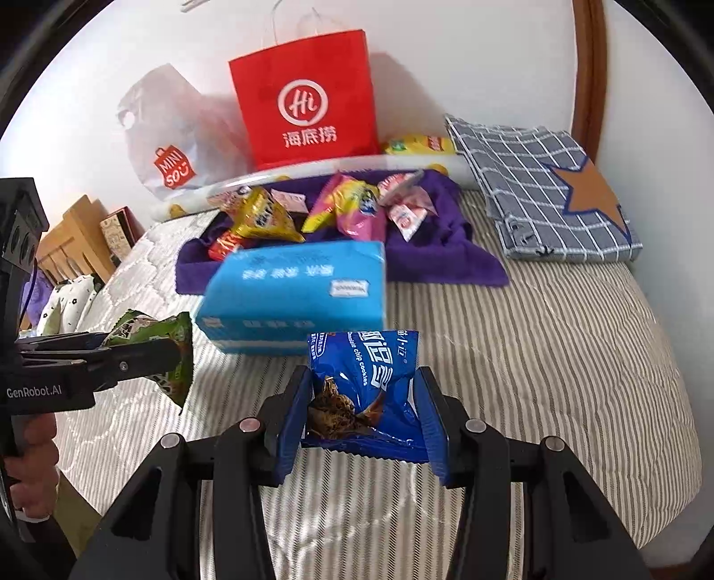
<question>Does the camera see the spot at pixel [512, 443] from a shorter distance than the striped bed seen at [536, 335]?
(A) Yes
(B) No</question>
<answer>A</answer>
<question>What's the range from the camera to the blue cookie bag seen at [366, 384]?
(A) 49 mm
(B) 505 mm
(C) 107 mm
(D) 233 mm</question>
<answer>C</answer>
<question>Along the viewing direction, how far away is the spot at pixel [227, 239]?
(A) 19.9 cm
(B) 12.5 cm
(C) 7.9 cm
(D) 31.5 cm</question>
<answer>D</answer>
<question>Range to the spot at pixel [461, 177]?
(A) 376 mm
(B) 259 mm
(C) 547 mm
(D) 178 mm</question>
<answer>A</answer>
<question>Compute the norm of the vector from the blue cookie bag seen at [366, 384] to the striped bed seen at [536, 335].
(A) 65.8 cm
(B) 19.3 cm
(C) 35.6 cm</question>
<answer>B</answer>
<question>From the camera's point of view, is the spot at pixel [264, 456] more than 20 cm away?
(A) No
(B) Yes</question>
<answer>A</answer>
